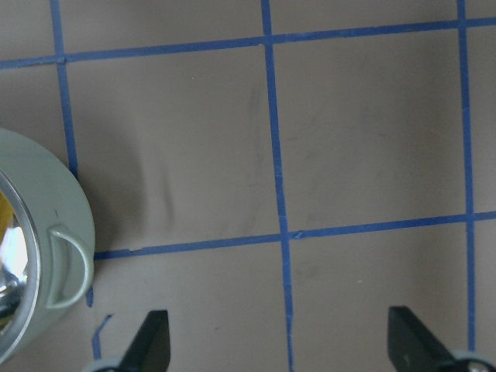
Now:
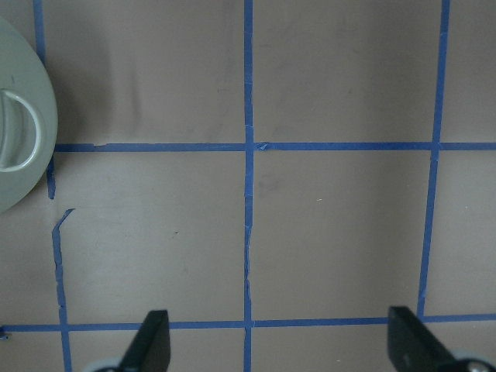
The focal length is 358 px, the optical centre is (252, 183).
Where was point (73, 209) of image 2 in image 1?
[111, 315]
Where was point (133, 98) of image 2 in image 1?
[166, 201]
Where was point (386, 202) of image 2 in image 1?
[426, 278]
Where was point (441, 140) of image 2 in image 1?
[474, 211]
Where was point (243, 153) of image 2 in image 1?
[279, 243]
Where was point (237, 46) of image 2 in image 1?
[265, 141]
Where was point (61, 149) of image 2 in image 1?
[96, 257]
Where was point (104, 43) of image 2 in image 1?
[134, 151]
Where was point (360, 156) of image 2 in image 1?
[396, 234]
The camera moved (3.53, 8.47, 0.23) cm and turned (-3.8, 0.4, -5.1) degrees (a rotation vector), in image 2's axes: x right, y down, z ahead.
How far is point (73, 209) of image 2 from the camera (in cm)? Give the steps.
In image 1: (111, 315)
Lens distortion: small
Without the rotation = (111, 315) rotated by (3.8, -0.4, 5.1) degrees = (101, 276)
Shift in y = 276 - 209 = 67 px
Pixels from centre = 276 - 183 = 93 px
Depth = (focal length * move down - pixels from centre * move ahead) / shift = (358 * 8.47 - 93 * 0.23) / 67 = (3032.26 - 21.39) / 67 = 3010.87 / 67 = 44.9 cm
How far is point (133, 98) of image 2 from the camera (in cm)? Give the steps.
In image 1: (166, 201)
Lens distortion: small
Without the rotation = (166, 201) rotated by (3.8, -0.4, 5.1) degrees = (163, 169)
Shift in y = 169 - 98 = 71 px
Pixels from centre = 169 - 183 = -14 px
Depth = (focal length * move down - pixels from centre * move ahead) / shift = (358 * 8.47 - (-14) * 0.23) / 71 = (3032.26 - (-3.22)) / 71 = 3035.48 / 71 = 42.8 cm
